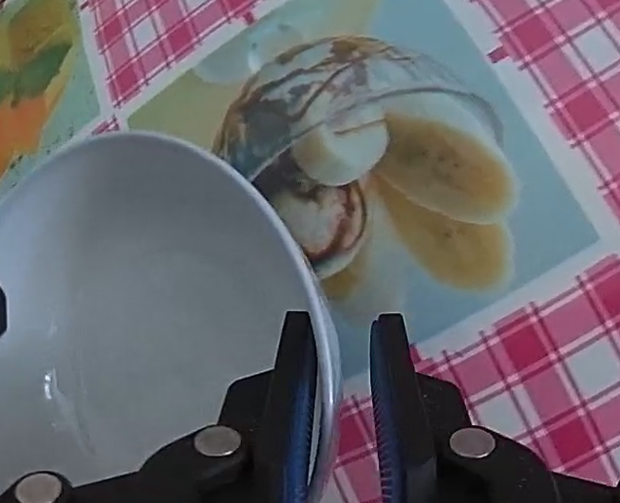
farthest of point (23, 9) and point (366, 437)	point (23, 9)
nearer to lens (point (369, 11) / point (516, 132))	point (516, 132)
camera depth of point (86, 46)	21.8 cm
depth reading for point (127, 370)	15.4 cm
point (556, 4) range from camera	14.3 cm
Euclidean point (366, 437)–point (127, 370)	6.7 cm
